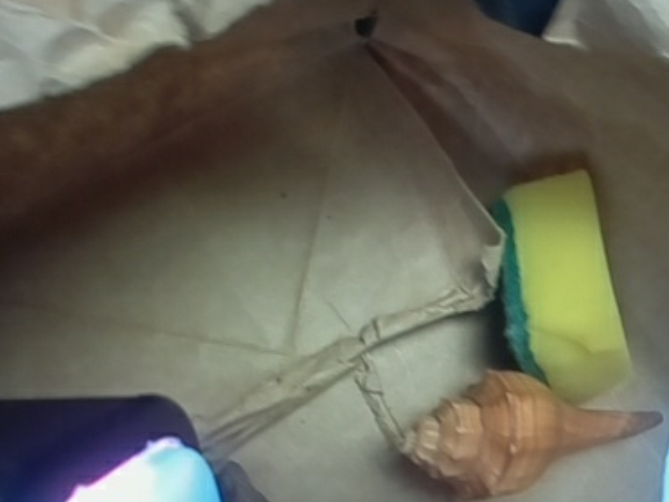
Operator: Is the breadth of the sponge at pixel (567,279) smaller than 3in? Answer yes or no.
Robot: yes
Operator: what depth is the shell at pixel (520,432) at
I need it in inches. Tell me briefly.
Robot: The shell at pixel (520,432) is at a depth of 5.5in.
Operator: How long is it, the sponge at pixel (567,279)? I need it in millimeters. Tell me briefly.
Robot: The actual length of the sponge at pixel (567,279) is close to 64mm.
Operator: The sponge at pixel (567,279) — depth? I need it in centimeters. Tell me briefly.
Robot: The distance between the lens and the sponge at pixel (567,279) is 15.7cm.
